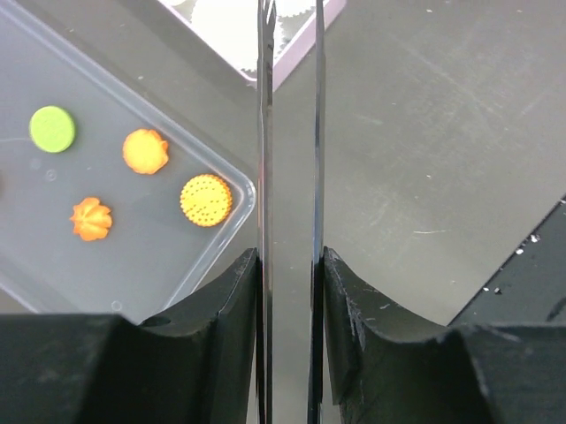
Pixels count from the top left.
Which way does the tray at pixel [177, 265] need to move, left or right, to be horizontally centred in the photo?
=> Right.
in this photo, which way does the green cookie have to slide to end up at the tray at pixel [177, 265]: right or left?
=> Right.
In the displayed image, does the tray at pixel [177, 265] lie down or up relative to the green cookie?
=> Down.
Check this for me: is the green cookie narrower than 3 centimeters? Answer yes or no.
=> No.
